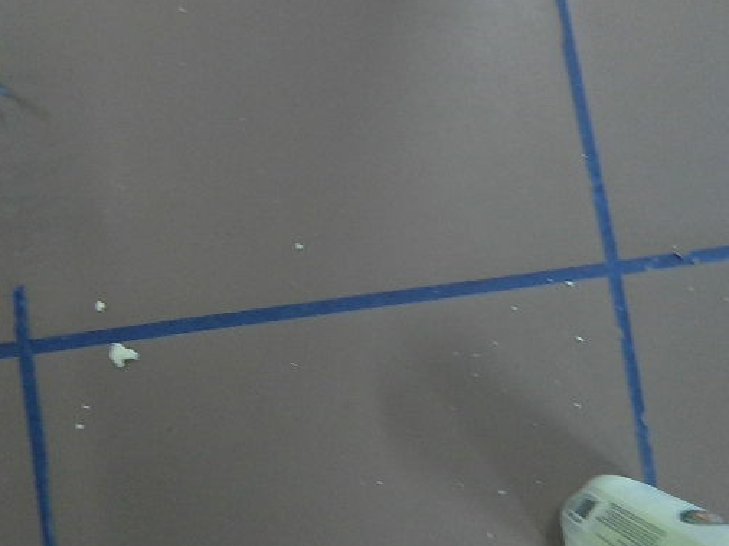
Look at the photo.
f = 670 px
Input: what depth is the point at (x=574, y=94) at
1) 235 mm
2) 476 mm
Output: 2) 476 mm
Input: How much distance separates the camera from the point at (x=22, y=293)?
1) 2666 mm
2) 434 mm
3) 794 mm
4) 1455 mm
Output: 2) 434 mm
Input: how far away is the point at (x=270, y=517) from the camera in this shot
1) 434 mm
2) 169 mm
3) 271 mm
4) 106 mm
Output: 1) 434 mm
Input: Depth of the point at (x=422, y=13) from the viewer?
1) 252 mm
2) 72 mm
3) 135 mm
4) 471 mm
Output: 4) 471 mm
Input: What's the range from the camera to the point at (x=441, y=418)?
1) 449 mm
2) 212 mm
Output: 1) 449 mm
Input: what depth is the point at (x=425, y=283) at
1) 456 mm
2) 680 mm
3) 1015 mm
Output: 1) 456 mm
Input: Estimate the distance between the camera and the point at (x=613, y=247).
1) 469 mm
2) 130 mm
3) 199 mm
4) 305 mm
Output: 1) 469 mm
